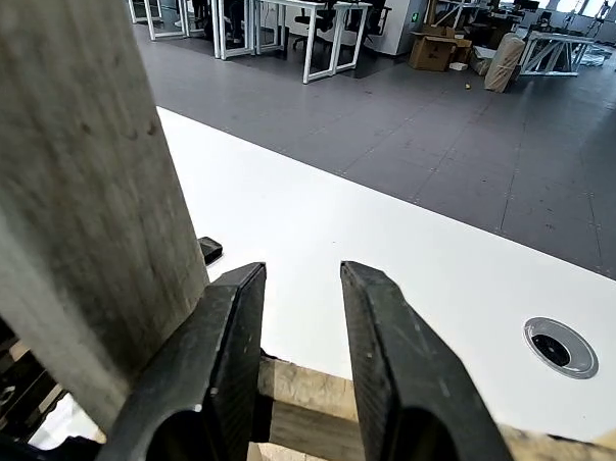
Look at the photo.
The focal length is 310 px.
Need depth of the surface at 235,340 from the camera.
~6.5 cm
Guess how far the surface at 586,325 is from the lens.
~28.3 cm
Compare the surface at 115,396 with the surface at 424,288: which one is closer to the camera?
the surface at 115,396
